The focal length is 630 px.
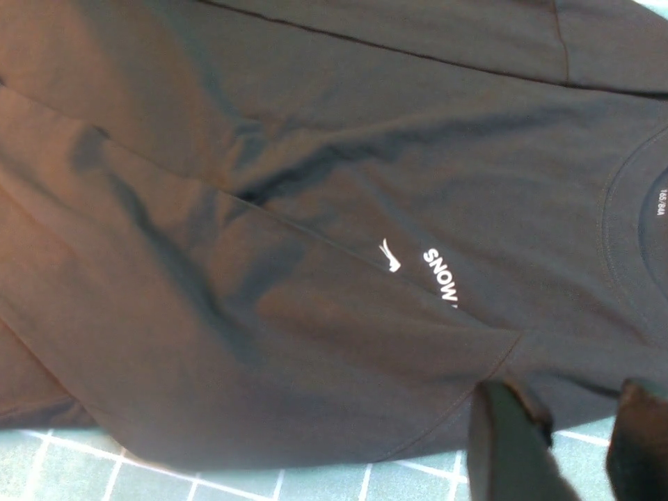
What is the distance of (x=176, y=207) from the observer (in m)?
0.413

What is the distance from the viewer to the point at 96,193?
0.427 metres

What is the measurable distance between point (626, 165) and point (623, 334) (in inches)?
4.18

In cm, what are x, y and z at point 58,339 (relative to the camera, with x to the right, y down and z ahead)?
(-17.6, 5.7, 40.3)

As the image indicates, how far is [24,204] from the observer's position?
0.436 meters

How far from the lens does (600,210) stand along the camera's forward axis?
38.4cm

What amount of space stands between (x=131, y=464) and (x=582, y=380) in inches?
10.39

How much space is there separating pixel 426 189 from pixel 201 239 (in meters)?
0.147

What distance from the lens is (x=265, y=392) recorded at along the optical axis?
36.9 centimetres

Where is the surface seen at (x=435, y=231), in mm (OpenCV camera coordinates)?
(63, -12, 391)

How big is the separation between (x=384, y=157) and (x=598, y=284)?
0.151 meters

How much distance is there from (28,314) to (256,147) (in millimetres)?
185

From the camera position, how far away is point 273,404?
367mm

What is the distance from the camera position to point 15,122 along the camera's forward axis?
0.462 m

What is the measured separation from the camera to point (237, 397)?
37.1 cm

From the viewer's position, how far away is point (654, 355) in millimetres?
349

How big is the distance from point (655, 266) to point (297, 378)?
8.58 inches

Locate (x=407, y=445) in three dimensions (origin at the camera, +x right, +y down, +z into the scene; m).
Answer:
(0.041, 0.109, 0.352)
